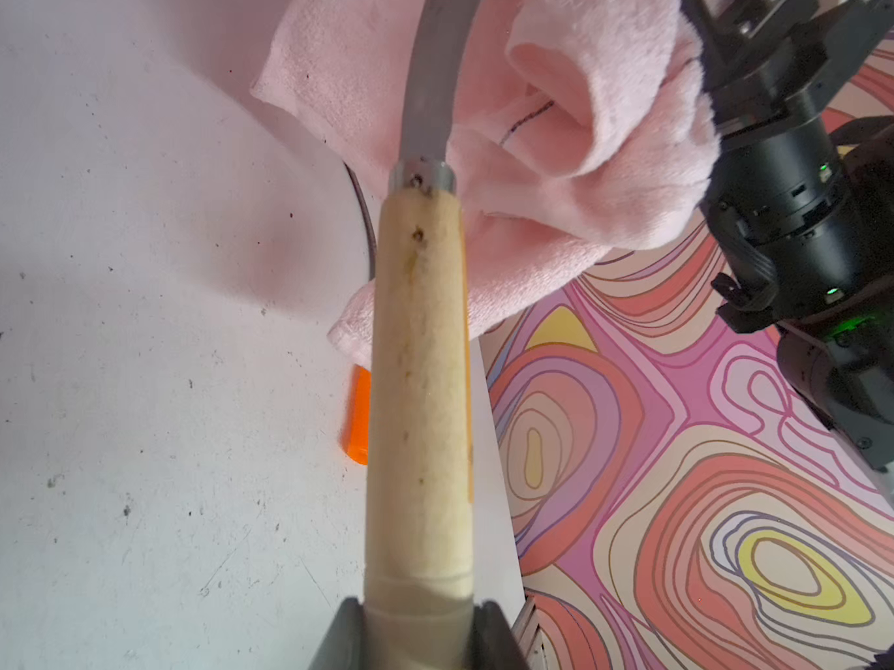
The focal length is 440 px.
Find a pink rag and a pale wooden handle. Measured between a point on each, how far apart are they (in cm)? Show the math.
Pink rag: at (586, 139), depth ≈ 17.4 cm
Pale wooden handle: at (420, 552), depth ≈ 7.7 cm
Gap across the image ≈ 13.5 cm
Depth gap = 17.4 - 7.7 = 9.7 cm
Distance = √(gap across the image² + depth gap²) = √(13.5² + 9.7²) = 16.6 cm
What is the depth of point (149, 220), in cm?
22.8
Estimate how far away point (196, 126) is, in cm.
27.1
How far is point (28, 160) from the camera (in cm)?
18.3
